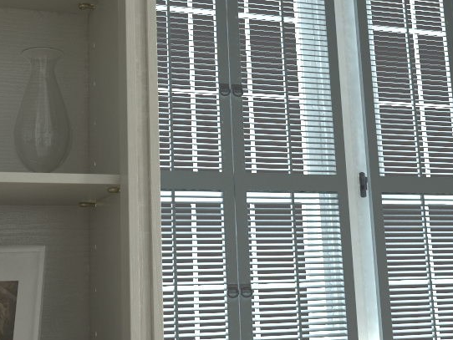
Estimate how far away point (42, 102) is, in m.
1.298
